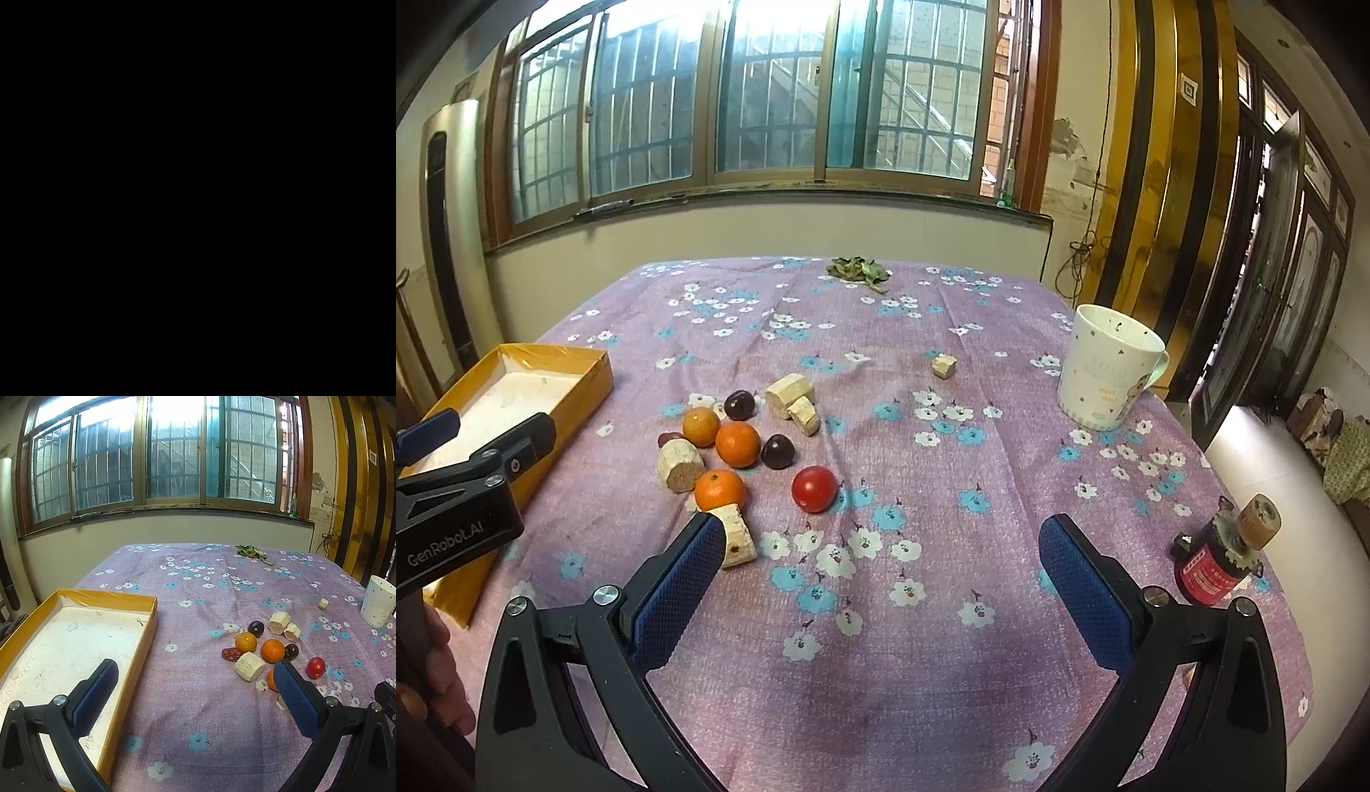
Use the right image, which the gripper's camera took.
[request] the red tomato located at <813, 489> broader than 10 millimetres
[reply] yes
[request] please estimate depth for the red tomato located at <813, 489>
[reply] 229 millimetres
